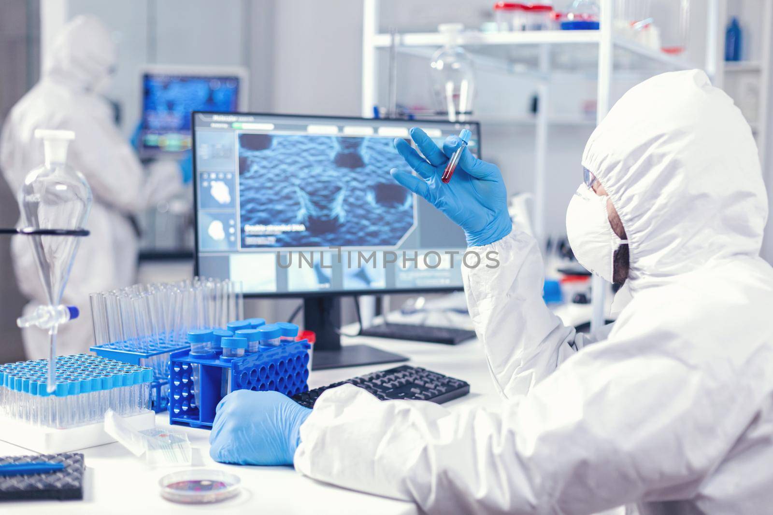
So how far is the test tube tray at (243, 377) from the monitor stand at (331, 339)? Use a full sentence. Answer: The direct distance between the test tube tray at (243, 377) and the monitor stand at (331, 339) works out to 0.51 metres.
how far away is the monitor stand from the camera in this shot
Use a full sentence. Answer: From where the picture was taken, the monitor stand is about 2.10 metres away.
Find the distance between the blue latex glove at (462, 190) and the black keyboard at (399, 386). Use a full sentence. Answer: distance from the blue latex glove at (462, 190) to the black keyboard at (399, 386) is roughly 0.30 metres
